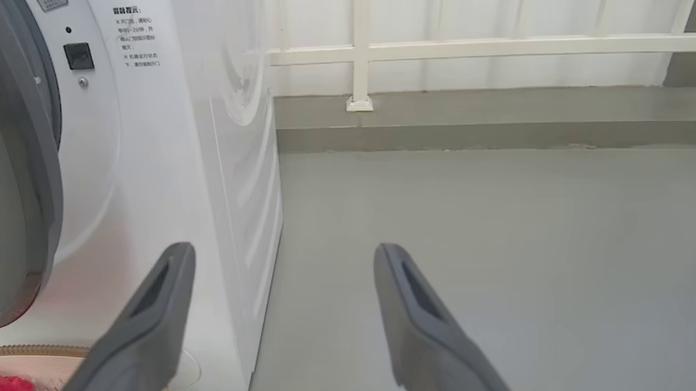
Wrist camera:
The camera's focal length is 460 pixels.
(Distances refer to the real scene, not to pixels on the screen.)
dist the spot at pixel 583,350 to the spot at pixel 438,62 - 804 mm
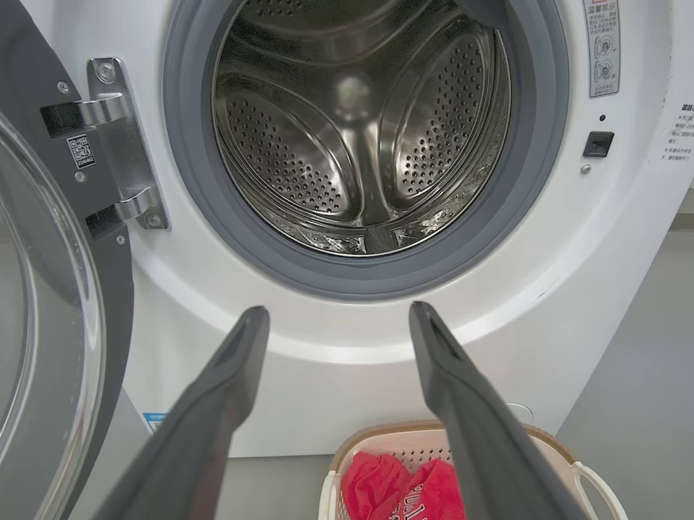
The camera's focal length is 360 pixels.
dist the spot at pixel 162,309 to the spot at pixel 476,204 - 328 mm
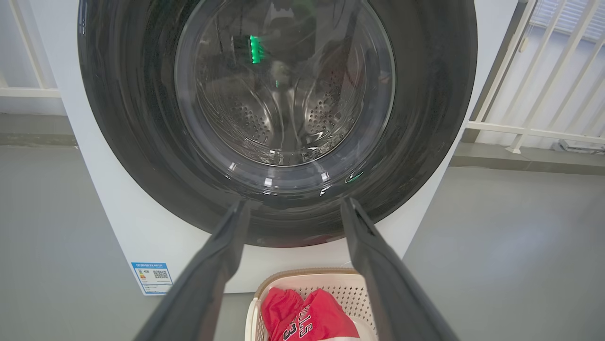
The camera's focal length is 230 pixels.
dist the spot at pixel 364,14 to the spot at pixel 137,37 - 255 mm
